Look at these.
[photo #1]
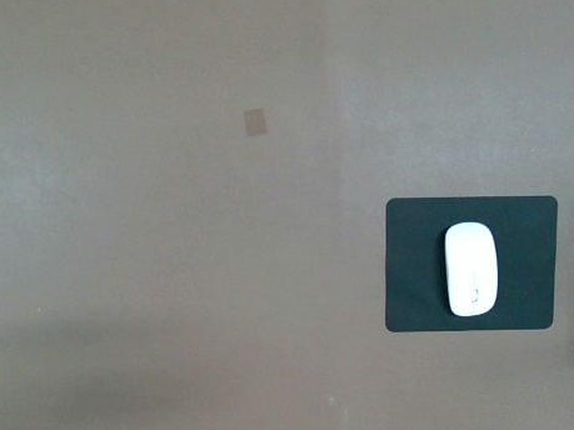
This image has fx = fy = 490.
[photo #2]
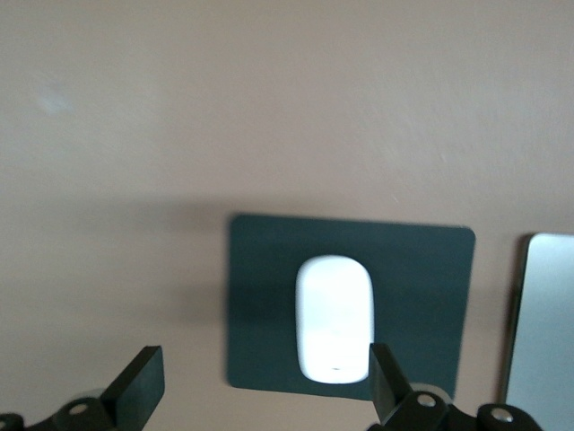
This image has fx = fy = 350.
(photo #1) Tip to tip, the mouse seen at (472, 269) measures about 110 millimeters.
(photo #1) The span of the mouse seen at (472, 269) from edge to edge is 60 millimeters.
